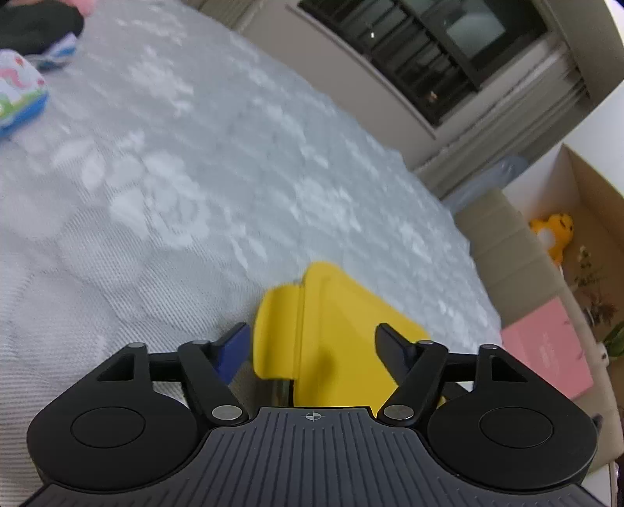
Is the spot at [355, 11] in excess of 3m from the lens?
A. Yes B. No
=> B
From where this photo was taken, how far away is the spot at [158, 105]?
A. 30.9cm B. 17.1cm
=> A
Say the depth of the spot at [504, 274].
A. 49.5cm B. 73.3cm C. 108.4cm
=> C
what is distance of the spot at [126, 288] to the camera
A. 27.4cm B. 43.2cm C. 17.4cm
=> C
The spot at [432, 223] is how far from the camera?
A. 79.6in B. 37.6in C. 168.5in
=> B
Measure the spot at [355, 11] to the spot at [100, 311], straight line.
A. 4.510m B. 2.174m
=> B
